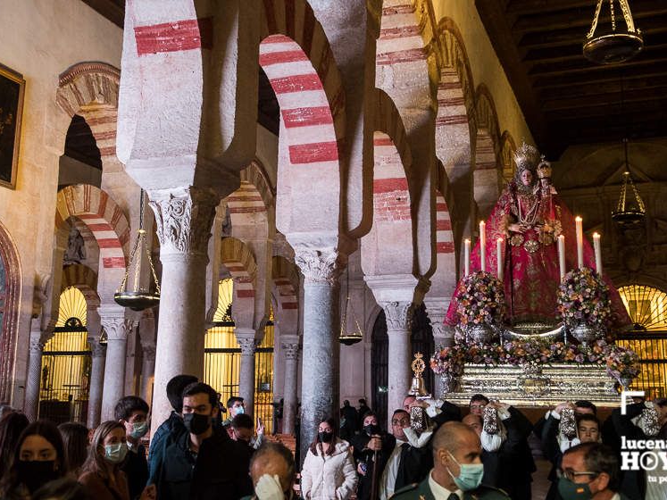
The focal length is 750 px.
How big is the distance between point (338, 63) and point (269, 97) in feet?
22.9

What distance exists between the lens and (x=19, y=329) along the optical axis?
8.41 m

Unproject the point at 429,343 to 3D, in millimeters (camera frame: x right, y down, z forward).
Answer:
(2067, 2018, 16114)

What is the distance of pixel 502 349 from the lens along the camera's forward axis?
6.73 m

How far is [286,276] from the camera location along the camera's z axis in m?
16.6

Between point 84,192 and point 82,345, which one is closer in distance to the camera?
point 84,192

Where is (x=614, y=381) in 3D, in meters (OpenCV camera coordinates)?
(2.35, 1.10, 6.21)

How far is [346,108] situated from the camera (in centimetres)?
671

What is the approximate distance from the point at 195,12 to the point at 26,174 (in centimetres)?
487

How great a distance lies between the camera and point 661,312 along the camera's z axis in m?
16.5

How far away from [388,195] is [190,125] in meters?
4.58

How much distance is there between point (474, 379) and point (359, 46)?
10.5 ft

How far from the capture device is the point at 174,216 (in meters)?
4.63

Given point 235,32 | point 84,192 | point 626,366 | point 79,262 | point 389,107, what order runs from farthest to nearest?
point 79,262 → point 84,192 → point 389,107 → point 626,366 → point 235,32

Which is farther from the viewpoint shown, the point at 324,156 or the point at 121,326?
the point at 121,326

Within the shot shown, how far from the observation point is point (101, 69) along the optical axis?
1007 cm

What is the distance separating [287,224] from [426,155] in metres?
3.25

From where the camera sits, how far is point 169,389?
370 cm

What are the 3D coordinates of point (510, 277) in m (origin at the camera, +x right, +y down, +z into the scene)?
(1.78, 0.27, 7.47)

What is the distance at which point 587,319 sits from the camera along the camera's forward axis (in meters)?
6.41

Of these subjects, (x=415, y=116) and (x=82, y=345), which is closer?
(x=415, y=116)

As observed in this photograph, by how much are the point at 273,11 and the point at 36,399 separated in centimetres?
799

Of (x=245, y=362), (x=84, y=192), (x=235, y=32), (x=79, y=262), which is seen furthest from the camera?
(x=79, y=262)
